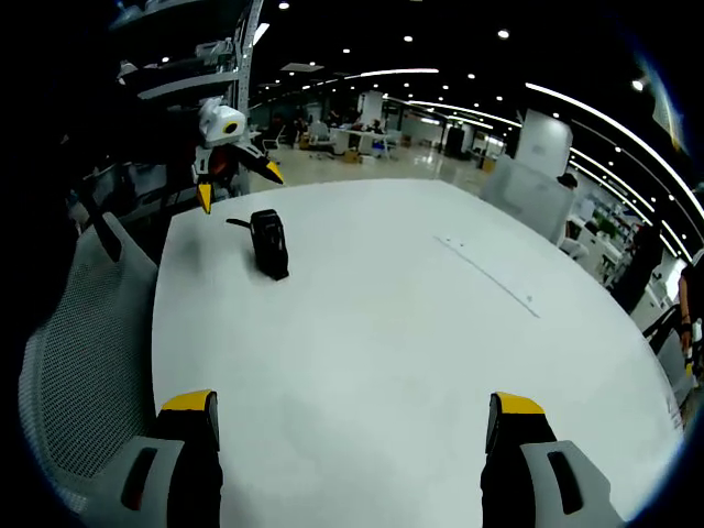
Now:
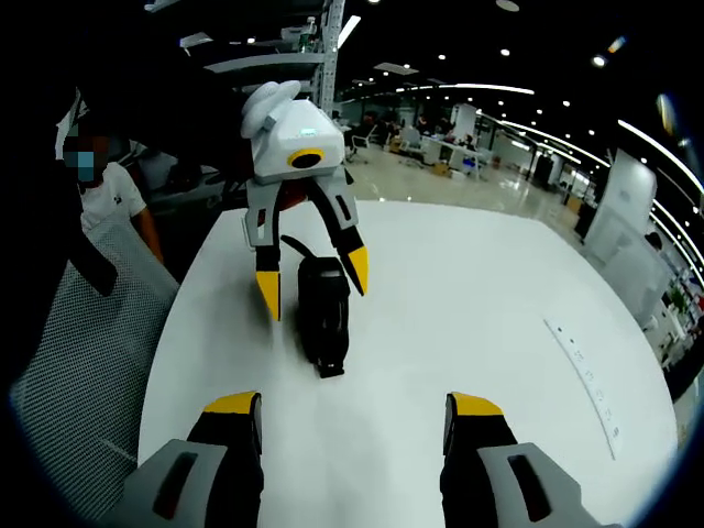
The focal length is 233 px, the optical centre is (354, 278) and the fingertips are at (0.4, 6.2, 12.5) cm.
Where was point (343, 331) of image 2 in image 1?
[283, 250]
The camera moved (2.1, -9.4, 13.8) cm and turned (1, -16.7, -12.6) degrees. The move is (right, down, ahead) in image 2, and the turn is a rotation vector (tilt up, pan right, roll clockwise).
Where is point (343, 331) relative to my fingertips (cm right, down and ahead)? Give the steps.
Same point in image 1: (283, 250)
Lens distortion: small
Without the rotation = (283, 250) rotated by (-1, 16.7, 12.6) degrees = (360, 248)
Parallax in y = 248 - 331 = -83 px
Pixels from centre = 248 - 278 = -30 px
Depth = (focal length · move down - pixels from centre · move ahead) / parallax = (233 · (-9.4) - (-30) · 13.8) / (-83) = (-2190.2 - (-414)) / (-83) = -1776.2 / (-83) = 21.4 cm
Right of the camera = (x - centre x) · depth / focal length = (343 - 354) · 21.4 / 233 = -1.0 cm
Down from the camera = (y - centre y) · depth / focal length = (331 - 278) · 21.4 / 233 = 4.9 cm
Offset = (right, down, depth) - fingertips = (-1.0, 4.9, 21.4) - (0.4, 6.2, 12.5) = (-1.4, -1.3, 8.9) cm
Between the fingers? no
